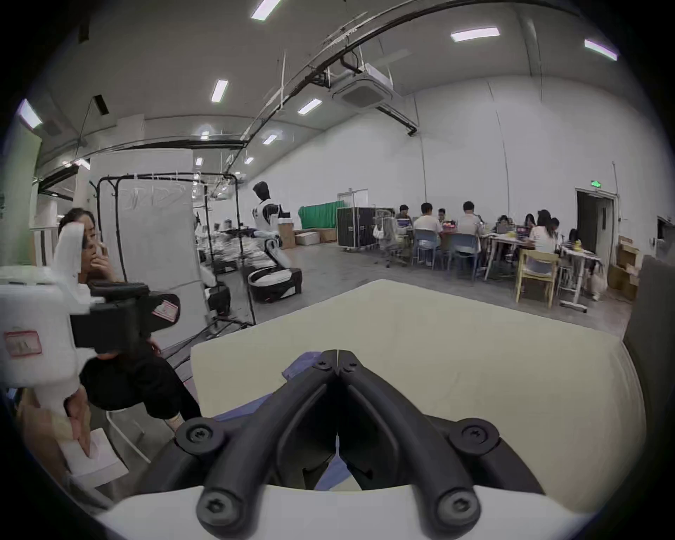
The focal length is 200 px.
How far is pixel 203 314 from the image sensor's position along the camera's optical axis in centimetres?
161.6

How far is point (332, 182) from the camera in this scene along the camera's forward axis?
847.6cm

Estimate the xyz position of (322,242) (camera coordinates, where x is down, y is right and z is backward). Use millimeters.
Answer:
(-1152, -590, -8129)

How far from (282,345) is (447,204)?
598.1 centimetres

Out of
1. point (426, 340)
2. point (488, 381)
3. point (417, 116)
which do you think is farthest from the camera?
point (417, 116)

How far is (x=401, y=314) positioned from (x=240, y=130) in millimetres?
8813

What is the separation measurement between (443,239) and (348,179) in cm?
569.2

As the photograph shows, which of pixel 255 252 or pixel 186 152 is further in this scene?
pixel 255 252

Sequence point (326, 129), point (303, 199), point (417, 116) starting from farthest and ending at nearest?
point (303, 199) → point (326, 129) → point (417, 116)

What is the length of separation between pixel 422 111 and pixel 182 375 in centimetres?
795.2

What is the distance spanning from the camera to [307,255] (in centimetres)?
574.9

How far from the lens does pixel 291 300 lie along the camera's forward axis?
8.550ft

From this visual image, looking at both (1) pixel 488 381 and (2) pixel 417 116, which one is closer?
(1) pixel 488 381

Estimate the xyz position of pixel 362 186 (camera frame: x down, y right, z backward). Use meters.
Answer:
(-3.253, 0.998, -7.317)

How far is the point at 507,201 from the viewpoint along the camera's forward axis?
3.781 metres

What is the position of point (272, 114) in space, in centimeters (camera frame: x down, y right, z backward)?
(-351.3, -146.0, -344.6)

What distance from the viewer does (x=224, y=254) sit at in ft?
13.002

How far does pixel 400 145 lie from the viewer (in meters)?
5.681

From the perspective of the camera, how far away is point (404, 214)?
469.9 cm

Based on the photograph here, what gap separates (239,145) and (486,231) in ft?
23.084

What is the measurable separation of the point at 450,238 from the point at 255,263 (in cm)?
316.8

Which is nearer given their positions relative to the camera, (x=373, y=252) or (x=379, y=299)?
(x=379, y=299)

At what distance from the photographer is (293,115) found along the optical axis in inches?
242.94
